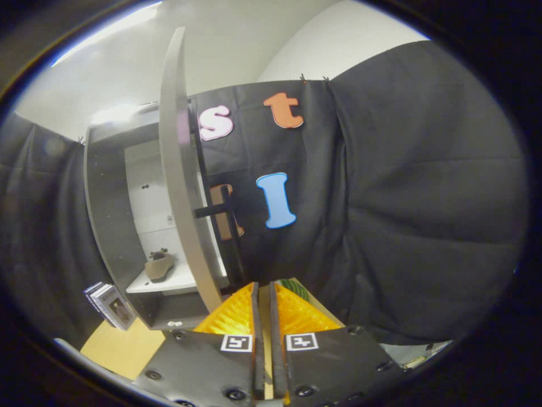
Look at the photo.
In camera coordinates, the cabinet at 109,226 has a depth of 0.402 m.
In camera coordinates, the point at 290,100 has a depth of 0.834 m.
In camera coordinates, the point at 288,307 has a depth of 0.097 m.
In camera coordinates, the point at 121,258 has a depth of 0.414 m.
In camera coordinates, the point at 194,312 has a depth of 0.517 m.
